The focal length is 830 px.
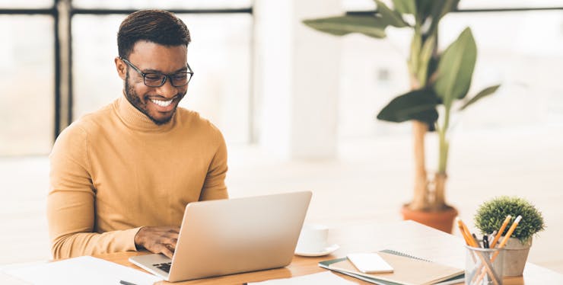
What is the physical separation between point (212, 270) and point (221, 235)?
104 mm

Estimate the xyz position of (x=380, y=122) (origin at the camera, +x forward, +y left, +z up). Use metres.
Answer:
(7.23, -0.86, 0.17)

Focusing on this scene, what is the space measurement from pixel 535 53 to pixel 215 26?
329 centimetres

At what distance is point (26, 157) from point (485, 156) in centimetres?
352

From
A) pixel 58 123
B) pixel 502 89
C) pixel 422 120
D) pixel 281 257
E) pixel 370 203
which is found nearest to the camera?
pixel 281 257

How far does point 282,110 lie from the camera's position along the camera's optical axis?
633 cm

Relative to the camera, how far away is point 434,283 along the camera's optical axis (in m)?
1.93

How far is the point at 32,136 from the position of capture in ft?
19.8

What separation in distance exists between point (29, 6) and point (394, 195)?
2854 mm

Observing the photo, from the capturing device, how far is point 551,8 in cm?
777

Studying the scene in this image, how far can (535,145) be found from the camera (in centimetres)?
715

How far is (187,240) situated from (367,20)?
2.24m

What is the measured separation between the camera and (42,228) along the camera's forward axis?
174 inches

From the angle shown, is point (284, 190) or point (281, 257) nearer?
point (281, 257)

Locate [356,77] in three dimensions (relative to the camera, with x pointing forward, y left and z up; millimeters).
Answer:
(7031, -632, 549)

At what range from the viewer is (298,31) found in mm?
6145

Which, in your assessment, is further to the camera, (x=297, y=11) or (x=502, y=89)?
(x=502, y=89)

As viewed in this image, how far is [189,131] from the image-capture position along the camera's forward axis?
7.95ft

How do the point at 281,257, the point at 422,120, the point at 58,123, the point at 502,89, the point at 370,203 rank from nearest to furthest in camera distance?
the point at 281,257, the point at 422,120, the point at 370,203, the point at 58,123, the point at 502,89

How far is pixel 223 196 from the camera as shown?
251 centimetres

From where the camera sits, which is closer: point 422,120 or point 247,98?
point 422,120

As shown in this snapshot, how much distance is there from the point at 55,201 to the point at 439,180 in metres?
2.28

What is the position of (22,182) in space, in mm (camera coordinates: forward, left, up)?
(5348, 1662, -256)
